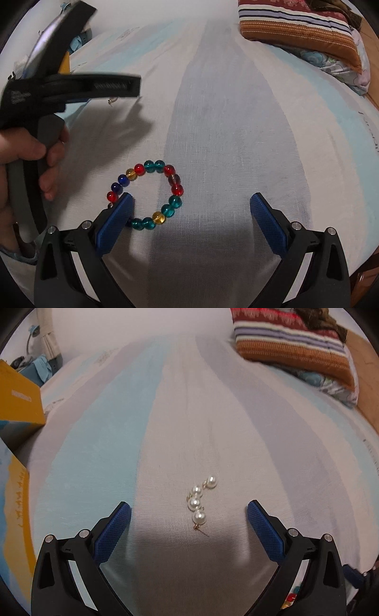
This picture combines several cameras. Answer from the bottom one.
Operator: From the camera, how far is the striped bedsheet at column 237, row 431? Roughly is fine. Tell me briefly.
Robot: I'd estimate 0.18m.
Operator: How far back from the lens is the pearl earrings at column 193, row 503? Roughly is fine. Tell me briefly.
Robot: Around 0.12m.
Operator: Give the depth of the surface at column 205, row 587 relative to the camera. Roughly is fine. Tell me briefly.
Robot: The camera is 0.08m from the surface at column 205, row 587.
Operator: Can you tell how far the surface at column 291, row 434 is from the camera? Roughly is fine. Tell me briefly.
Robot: Roughly 0.19m.
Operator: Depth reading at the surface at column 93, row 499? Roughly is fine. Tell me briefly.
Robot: About 0.12m.
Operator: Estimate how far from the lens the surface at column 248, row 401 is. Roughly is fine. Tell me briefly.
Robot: Approximately 0.24m.
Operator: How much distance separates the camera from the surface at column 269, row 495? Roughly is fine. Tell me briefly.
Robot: Close to 0.13m.
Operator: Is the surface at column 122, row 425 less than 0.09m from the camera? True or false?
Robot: False
